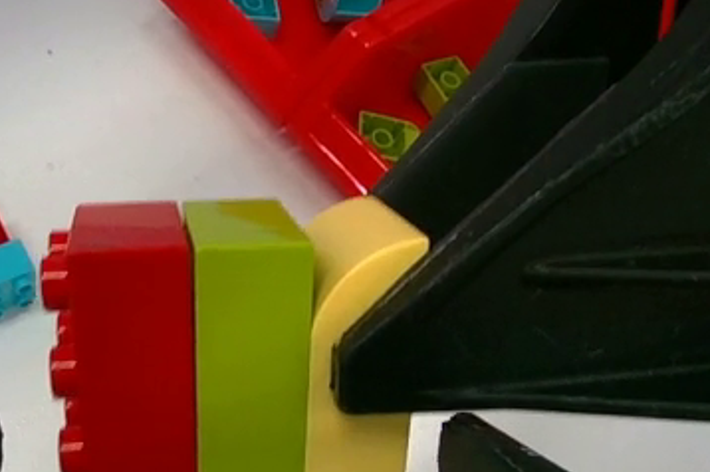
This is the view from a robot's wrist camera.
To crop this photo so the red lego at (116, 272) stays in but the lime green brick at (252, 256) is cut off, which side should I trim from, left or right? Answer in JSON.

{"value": "right"}

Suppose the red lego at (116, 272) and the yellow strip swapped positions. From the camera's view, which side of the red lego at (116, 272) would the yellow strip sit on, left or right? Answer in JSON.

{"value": "left"}

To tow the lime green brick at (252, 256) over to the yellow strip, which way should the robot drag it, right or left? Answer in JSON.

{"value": "right"}

